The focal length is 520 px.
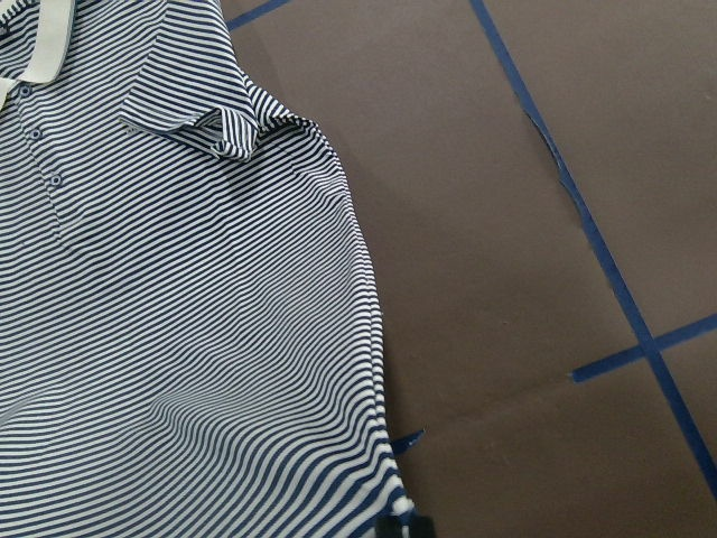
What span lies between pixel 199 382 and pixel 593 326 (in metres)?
0.293

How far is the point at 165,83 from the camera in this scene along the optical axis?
0.438m

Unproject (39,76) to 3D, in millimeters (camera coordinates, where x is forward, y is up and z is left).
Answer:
(477, 176, 296)

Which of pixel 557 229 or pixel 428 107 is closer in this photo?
pixel 557 229

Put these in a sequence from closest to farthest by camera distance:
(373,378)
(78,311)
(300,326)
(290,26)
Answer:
(373,378), (300,326), (78,311), (290,26)

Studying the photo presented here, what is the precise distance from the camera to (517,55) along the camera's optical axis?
0.426m

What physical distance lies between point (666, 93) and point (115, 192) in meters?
0.447

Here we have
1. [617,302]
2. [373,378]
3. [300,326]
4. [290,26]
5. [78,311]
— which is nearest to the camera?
[373,378]

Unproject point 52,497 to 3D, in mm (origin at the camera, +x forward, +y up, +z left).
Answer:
(338, -151, 202)

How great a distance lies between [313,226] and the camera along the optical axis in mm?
397

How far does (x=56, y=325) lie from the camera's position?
16.56 inches

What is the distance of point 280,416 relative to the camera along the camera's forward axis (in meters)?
0.308

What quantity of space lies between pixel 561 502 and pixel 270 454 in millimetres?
227

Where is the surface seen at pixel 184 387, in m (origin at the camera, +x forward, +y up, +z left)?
(0.376, -0.087, 0.127)

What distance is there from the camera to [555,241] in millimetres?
400

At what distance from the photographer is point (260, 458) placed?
0.925ft

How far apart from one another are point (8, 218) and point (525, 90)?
0.454 meters

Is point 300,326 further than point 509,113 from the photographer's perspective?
No

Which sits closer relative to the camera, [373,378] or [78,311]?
[373,378]

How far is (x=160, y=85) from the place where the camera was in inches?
17.27

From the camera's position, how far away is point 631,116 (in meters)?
0.404

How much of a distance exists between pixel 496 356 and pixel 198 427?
220mm

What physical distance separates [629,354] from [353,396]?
22.9cm
